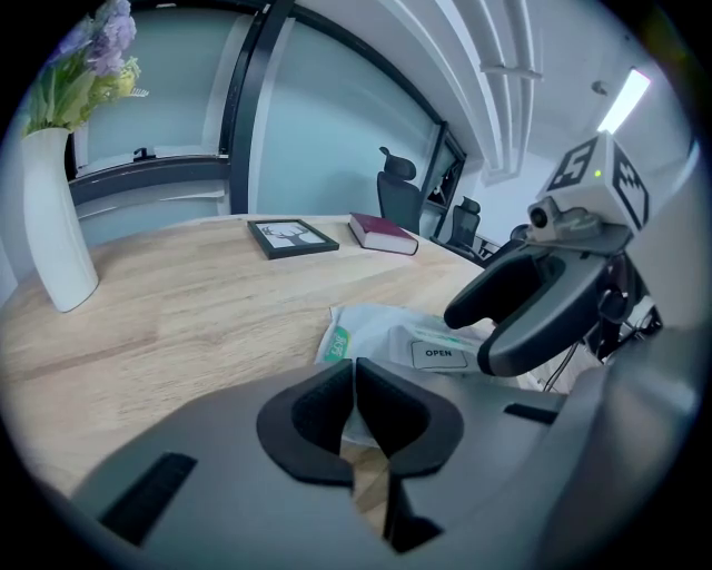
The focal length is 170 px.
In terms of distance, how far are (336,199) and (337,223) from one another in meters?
0.615

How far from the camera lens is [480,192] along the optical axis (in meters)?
2.173

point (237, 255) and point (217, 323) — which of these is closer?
point (217, 323)

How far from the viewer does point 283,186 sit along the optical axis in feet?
2.604

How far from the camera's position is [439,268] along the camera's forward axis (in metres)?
0.418

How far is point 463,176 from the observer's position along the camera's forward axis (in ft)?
6.672

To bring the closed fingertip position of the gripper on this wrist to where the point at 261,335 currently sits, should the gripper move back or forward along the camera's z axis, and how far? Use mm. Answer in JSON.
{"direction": "forward", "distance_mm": 41}

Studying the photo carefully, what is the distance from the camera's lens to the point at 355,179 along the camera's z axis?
3.518 feet

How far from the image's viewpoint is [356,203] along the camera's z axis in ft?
3.907

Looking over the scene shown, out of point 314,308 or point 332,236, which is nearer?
point 314,308

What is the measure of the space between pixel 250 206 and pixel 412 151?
1437 mm

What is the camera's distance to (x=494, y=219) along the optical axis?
2.291m

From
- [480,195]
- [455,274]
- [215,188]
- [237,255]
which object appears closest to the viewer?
[237,255]

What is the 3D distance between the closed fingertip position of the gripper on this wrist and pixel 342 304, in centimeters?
11.4

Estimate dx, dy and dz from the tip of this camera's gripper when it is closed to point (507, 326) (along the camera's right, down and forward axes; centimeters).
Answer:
(7.8, -2.7, -3.7)

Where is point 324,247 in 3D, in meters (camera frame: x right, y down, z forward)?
(-0.062, -0.067, 0.340)

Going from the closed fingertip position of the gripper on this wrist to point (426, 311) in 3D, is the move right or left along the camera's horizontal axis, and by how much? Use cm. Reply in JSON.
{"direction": "right", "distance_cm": 10.5}

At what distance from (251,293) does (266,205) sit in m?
0.800

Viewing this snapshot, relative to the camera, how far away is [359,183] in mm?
1112

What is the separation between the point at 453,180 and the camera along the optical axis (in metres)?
2.096

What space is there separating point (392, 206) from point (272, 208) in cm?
66.2

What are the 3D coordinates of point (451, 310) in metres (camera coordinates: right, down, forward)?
(0.088, 0.027, 0.139)

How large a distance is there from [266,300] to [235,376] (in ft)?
0.329

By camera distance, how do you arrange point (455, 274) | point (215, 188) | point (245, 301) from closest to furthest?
point (245, 301) < point (455, 274) < point (215, 188)

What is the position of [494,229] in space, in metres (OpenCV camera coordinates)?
(2.402, -0.864, 2.325)

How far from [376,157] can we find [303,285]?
1.271m

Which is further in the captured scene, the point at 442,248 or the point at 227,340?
the point at 442,248
